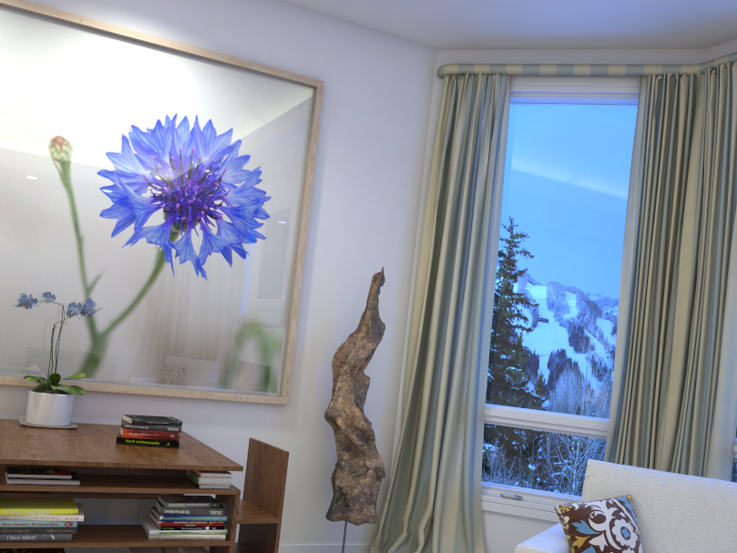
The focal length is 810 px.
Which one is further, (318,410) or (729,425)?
(318,410)

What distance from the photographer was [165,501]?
251 centimetres

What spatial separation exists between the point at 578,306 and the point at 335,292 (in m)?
1.12

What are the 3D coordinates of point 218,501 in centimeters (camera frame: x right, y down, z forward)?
(-49, 73, 259)

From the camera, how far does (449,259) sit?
150 inches

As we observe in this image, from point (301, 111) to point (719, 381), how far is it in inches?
83.0

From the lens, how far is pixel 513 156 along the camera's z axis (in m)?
3.91

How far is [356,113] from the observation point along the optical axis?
12.5ft

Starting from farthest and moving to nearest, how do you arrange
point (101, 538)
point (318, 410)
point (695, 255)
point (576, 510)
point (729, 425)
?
1. point (318, 410)
2. point (695, 255)
3. point (729, 425)
4. point (576, 510)
5. point (101, 538)

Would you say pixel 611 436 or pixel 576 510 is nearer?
pixel 576 510

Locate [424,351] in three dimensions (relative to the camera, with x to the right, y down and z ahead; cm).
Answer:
(26, 36, 383)

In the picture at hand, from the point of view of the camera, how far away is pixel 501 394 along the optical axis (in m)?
3.79

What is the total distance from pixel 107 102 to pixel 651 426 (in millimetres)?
2672

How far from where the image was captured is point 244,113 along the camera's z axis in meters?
3.55

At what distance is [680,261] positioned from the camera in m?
3.47

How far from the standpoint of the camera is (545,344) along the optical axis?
376cm

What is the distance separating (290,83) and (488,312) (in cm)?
137

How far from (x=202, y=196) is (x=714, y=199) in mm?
2145

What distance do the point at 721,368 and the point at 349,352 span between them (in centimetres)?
152

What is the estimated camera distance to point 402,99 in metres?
3.91

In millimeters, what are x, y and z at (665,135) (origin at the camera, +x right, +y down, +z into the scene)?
(1300, -615, 3587)

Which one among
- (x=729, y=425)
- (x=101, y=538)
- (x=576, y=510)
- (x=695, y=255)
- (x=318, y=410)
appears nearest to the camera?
(x=101, y=538)

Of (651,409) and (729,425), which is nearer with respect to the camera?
(729,425)
